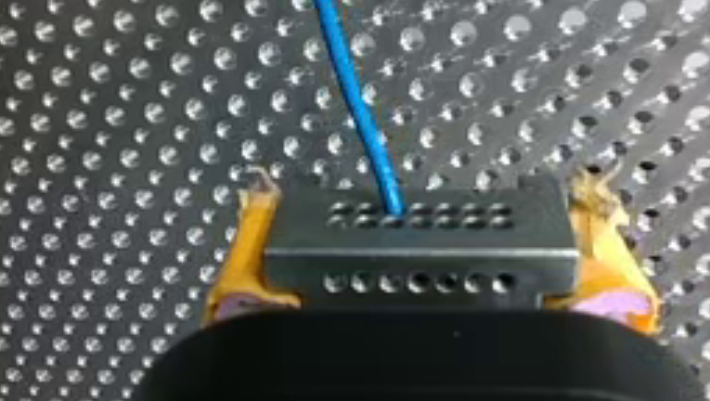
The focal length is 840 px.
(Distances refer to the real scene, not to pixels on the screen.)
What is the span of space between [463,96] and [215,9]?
0.350 feet

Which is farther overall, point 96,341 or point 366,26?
point 96,341

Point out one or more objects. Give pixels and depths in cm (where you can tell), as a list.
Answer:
- blue cable [332,26]
- grey connector [416,226]: 11.4 cm

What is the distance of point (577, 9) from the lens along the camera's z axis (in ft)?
0.96

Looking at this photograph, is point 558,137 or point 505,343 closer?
point 505,343

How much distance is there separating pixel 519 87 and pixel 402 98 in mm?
46

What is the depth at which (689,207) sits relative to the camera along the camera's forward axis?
305 mm

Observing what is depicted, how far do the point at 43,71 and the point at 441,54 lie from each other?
18.0 cm

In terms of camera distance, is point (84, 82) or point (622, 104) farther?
point (84, 82)

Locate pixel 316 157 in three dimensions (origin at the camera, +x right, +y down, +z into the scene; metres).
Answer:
(-0.016, -0.018, 0.352)

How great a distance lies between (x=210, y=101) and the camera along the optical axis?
358 millimetres

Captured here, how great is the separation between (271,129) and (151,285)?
11.0 centimetres

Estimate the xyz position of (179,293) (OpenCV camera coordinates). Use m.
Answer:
(-0.083, 0.044, 0.409)

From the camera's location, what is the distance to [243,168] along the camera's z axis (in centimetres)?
36.6

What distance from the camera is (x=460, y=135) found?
1.067ft

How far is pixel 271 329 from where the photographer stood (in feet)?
0.29

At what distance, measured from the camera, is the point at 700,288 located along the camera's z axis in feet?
1.04

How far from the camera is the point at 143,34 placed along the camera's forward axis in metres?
0.35
